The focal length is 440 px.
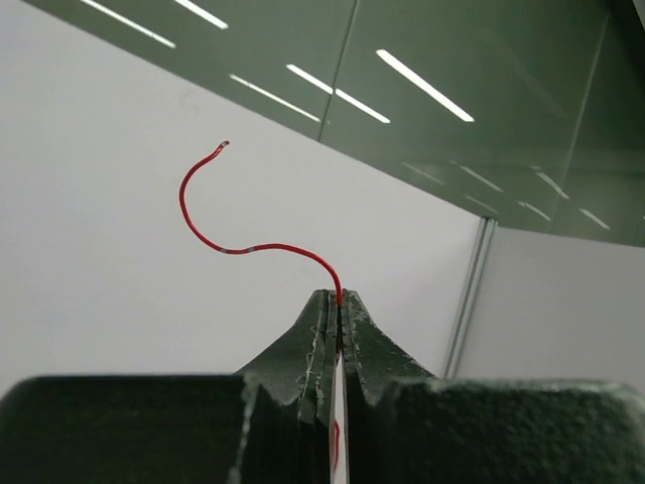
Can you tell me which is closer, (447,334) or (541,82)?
(447,334)

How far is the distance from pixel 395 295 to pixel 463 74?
49.63 inches

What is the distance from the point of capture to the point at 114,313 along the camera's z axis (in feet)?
1.643

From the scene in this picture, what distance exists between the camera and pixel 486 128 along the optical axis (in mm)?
1845

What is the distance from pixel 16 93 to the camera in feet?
1.366

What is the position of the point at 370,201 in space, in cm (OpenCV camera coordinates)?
(7.9, -6.7, 71.6)

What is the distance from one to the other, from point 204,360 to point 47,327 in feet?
0.617

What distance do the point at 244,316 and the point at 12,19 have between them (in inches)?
15.79

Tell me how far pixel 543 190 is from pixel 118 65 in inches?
85.78

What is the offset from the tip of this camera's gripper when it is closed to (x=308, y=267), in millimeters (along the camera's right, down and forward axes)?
(-26, 19, 513)

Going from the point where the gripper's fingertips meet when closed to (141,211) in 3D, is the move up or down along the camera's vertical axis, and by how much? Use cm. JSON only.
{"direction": "up", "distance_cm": 5.4}

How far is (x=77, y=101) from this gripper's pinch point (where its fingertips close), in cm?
42.1

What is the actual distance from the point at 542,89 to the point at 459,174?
70.3 cm

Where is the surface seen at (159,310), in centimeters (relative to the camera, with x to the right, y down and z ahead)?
(-19.4, 8.2, 53.3)

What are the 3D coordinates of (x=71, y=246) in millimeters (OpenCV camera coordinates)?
(-260, 5, 464)

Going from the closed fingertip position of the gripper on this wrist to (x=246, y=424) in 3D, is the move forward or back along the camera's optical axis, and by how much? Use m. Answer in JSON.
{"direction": "back", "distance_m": 0.117}

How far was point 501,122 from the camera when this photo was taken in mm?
1898

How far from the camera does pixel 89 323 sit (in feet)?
1.598

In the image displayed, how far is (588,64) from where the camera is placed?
2219 mm

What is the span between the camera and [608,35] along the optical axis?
7.288 feet

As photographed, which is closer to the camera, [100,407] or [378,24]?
[100,407]

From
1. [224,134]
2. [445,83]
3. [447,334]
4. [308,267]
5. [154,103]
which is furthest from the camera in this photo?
[445,83]

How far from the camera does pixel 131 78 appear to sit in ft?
1.550

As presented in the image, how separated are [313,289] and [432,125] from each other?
3.941 ft

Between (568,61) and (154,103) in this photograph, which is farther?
(568,61)

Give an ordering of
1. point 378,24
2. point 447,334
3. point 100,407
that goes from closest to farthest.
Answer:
1. point 100,407
2. point 447,334
3. point 378,24

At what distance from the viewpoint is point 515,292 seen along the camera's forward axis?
0.879 metres
